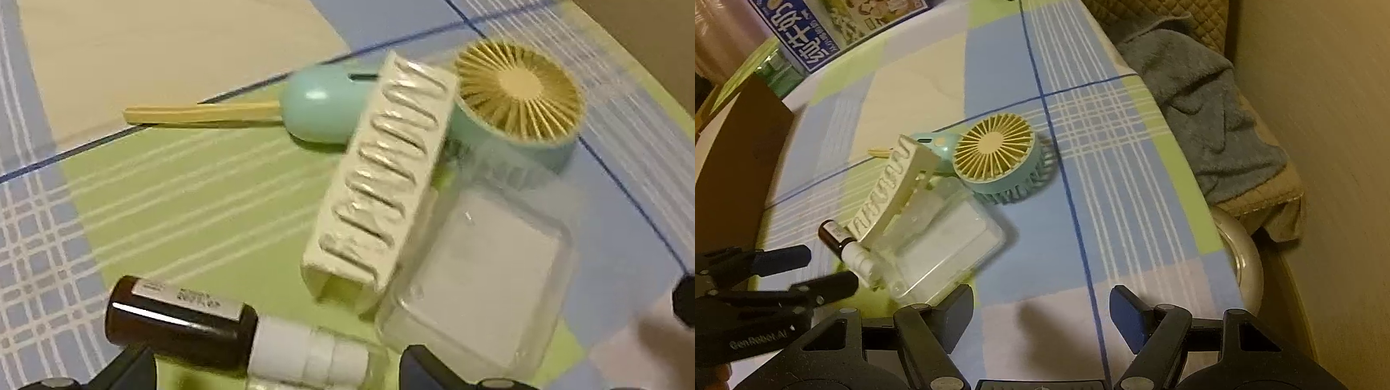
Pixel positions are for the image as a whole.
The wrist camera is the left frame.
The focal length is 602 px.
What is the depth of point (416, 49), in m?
0.28
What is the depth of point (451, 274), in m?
0.21
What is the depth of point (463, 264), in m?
0.22
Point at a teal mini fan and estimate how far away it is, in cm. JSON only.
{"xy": [519, 101], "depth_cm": 22.2}
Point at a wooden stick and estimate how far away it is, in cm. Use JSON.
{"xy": [230, 110], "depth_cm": 24.2}
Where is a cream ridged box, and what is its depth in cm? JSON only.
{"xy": [378, 181], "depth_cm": 18.4}
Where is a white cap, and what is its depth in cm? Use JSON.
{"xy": [297, 353], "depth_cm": 17.7}
